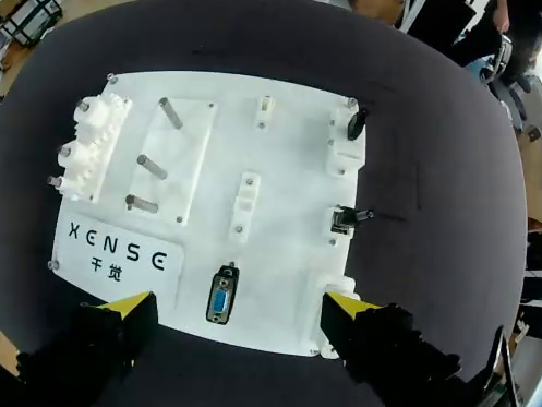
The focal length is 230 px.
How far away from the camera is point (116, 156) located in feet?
0.621

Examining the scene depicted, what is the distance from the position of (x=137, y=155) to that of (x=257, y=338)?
0.200 m

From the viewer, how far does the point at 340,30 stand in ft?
0.823

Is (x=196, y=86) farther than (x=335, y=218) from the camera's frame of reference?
Yes

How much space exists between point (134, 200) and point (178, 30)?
0.262 metres

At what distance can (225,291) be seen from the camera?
0.442 feet

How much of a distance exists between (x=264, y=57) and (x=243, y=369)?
327mm

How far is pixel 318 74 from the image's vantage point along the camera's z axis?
229 millimetres

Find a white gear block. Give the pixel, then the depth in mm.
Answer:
[87, 146], 167 mm

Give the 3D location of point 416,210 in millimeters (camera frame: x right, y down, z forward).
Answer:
(153, 5, 209)

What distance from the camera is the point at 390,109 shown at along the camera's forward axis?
0.750ft

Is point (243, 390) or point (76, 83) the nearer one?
point (243, 390)

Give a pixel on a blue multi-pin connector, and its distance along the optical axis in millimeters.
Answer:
(223, 292), 134 millimeters

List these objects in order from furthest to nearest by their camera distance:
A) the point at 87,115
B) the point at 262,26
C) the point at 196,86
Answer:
the point at 262,26, the point at 196,86, the point at 87,115

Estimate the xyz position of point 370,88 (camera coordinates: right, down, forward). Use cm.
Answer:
(12.0, -13.6, 23.2)

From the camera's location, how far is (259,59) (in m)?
0.228

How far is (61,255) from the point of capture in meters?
0.165

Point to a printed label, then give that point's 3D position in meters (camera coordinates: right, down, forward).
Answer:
(119, 256), at (-0.135, 0.047, 0.171)

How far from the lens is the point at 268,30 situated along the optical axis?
240 millimetres

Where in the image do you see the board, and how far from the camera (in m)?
[284,167], 0.198 m

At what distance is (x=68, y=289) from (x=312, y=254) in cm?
25.9
